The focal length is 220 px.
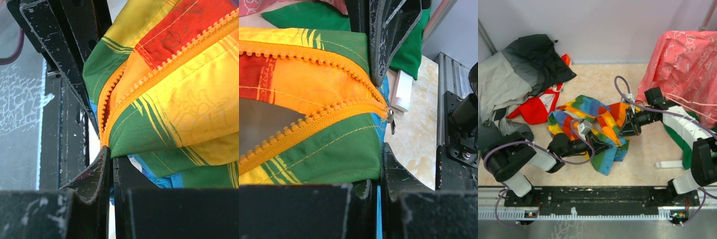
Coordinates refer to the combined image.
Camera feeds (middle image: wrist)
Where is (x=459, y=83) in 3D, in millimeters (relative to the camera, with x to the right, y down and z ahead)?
(271, -97, 554)

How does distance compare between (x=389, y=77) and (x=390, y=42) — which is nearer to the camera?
(x=390, y=42)

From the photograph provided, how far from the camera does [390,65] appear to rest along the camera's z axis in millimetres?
453

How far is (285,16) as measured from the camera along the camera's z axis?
1.409ft

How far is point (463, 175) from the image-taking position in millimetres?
335

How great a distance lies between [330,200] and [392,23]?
0.142m

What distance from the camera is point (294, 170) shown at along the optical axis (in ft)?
0.321

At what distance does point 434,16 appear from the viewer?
41.4 cm

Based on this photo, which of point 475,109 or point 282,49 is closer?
point 282,49

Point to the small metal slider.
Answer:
(389, 118)

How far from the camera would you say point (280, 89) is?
4.08 inches

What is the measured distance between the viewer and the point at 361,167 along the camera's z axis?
0.096 m

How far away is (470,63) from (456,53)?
0.059 meters

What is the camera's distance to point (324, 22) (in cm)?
47.7

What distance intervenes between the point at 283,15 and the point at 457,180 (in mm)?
437

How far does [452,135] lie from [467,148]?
0.034m

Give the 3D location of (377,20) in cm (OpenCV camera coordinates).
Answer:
(1.1, -5.7, 12.4)

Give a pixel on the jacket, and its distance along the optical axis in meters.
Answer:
(329, 154), 0.098 meters

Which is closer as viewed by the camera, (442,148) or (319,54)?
(319,54)
